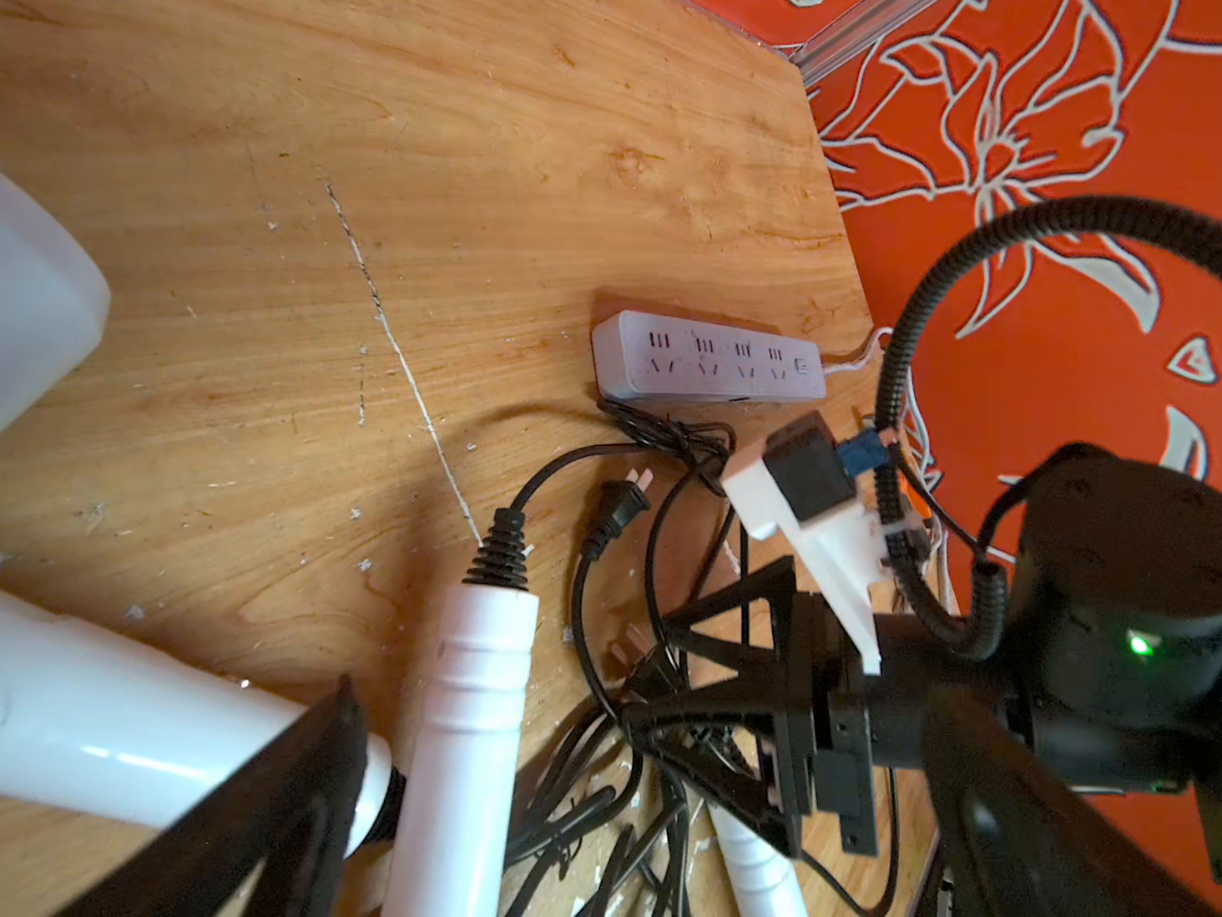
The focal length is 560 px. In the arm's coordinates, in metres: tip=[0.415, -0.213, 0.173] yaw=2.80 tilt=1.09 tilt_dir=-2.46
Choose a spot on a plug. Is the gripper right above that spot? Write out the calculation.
Plug: pixel (623, 497)
Spot straight below the gripper: (333, 681)
Gap right in the image ≈ 0.121 m
Gap up in the image ≈ 0.077 m
Image right, in the arm's axes = (cos(yaw), sin(yaw)) = (cos(2.80), sin(2.80)) = (-0.942, 0.335)
Image up, in the arm's axes = (-sin(yaw), cos(yaw)) = (-0.335, -0.942)
Move = gap right · image right + gap up · image up = 0.121 · (-0.942, 0.335) + 0.077 · (-0.335, -0.942) = (-0.140, -0.032) m
New position = tip + move = (0.415, -0.213) + (-0.140, -0.032) = (0.275, -0.245) m
Distance to move = √((-0.140)² + (-0.032)²) = 0.144 m
Lined up (within 0.02 m)? 0.144 ≥ 0.02, so no
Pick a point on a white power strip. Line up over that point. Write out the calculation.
White power strip: pixel (656, 355)
Spot straight below the gripper: (333, 681)
Gap right in the image ≈ 0.132 m
Gap up in the image ≈ 0.153 m
Image right, in the arm's axes = (cos(yaw), sin(yaw)) = (cos(2.80), sin(2.80)) = (-0.942, 0.335)
Image up, in the arm's axes = (-sin(yaw), cos(yaw)) = (-0.335, -0.942)
Move = gap right · image right + gap up · image up = 0.132 · (-0.942, 0.335) + 0.153 · (-0.335, -0.942) = (-0.176, -0.100) m
New position = tip + move = (0.415, -0.213) + (-0.176, -0.100) = (0.239, -0.313) m
Distance to move = √((-0.176)² + (-0.100)²) = 0.202 m
Already lined up (within 0.02 m)? 0.202 ≥ 0.02, so no
